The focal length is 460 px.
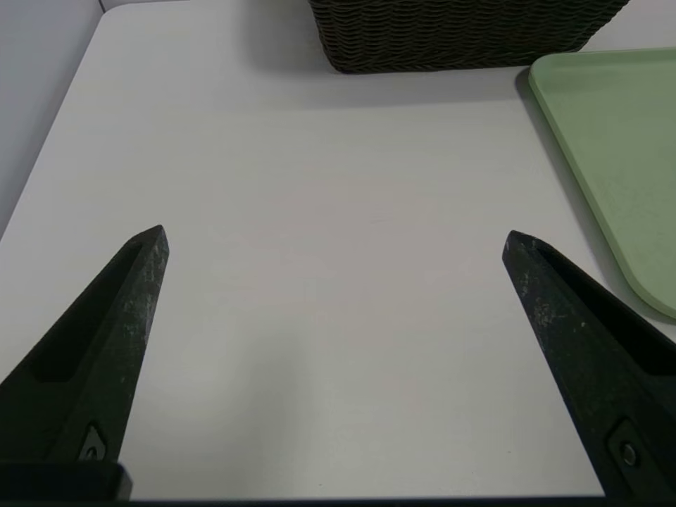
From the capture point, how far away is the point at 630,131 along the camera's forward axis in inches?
14.92

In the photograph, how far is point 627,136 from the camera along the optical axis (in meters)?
0.376

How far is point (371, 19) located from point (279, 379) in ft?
0.951

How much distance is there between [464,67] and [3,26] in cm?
39.4

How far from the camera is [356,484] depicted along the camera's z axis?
0.230 meters

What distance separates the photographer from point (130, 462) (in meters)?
0.231

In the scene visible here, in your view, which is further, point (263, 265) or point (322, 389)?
point (263, 265)

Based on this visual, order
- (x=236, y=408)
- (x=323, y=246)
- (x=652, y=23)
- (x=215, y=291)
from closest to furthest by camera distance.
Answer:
1. (x=236, y=408)
2. (x=215, y=291)
3. (x=323, y=246)
4. (x=652, y=23)

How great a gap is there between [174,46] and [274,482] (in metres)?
0.428

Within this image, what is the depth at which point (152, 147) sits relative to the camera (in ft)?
1.217

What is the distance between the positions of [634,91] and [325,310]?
338 millimetres

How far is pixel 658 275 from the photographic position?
11.87 inches

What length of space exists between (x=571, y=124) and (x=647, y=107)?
7.2 centimetres

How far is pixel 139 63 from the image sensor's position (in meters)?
0.441

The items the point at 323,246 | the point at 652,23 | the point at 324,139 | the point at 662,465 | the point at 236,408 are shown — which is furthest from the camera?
the point at 652,23

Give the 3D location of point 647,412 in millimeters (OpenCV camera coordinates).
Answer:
(49, 26, 76)

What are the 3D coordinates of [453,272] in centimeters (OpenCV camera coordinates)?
(7.5, 1.2, 30.3)

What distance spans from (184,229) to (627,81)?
0.400 metres

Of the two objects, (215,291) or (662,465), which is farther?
(215,291)

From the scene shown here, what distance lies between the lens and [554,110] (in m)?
0.388

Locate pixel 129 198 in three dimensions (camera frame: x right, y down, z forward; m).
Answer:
(-0.161, -0.042, 0.338)

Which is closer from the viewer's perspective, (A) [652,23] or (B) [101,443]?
(B) [101,443]

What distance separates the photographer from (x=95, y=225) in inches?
12.71
